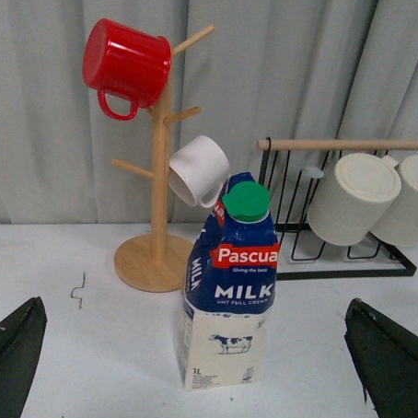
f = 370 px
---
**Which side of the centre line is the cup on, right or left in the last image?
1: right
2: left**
2: left

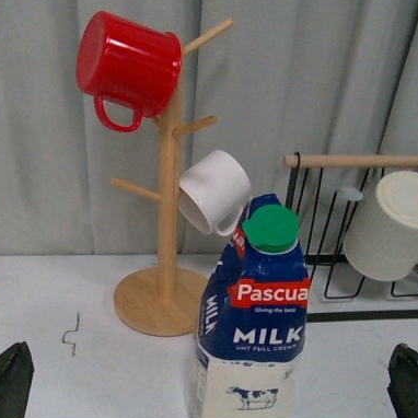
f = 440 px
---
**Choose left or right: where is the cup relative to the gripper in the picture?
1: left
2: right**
1: left

